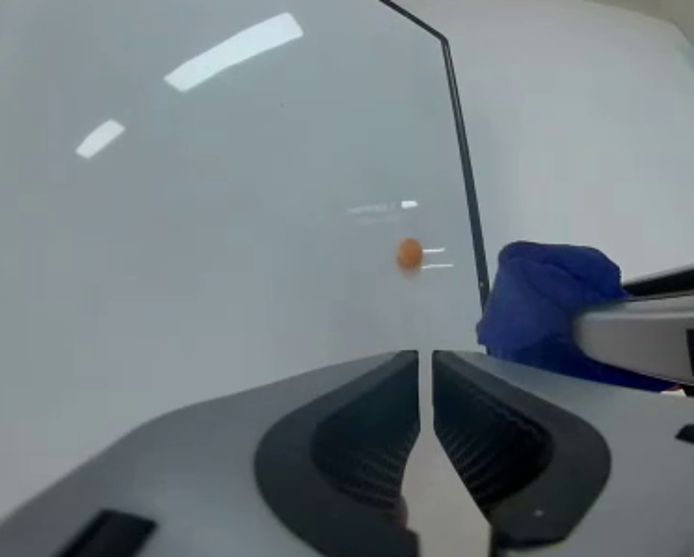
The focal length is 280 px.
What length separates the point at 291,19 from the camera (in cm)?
25.5

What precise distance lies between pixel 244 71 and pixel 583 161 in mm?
808

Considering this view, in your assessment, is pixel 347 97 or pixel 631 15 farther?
pixel 631 15

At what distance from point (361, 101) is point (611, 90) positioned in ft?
3.181

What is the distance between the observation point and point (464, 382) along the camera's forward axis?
0.294 feet

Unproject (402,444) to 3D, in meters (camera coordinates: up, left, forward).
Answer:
(-0.066, -0.018, 0.107)

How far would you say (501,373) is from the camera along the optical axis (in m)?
0.084

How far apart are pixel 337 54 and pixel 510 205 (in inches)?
20.44

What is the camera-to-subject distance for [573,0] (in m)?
0.579

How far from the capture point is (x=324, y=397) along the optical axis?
8.1 cm

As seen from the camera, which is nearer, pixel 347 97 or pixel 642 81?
pixel 347 97

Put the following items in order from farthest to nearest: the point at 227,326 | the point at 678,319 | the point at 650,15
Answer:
the point at 650,15 → the point at 227,326 → the point at 678,319

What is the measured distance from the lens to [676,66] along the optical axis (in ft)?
1.376

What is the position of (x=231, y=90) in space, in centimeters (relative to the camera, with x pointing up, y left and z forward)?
(16.0, 11.5, 22.3)

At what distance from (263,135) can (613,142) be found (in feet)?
3.026

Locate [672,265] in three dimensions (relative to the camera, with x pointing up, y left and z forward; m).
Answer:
(-0.024, -0.845, 0.433)

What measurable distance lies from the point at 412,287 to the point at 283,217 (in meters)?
0.138

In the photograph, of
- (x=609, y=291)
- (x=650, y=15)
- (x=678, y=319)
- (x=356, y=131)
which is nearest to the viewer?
(x=678, y=319)

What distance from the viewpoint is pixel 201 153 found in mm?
210

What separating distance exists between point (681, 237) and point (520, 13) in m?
1.039

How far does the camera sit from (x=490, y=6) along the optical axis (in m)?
0.668

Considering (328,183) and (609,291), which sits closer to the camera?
(609,291)

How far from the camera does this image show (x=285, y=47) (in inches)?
9.84
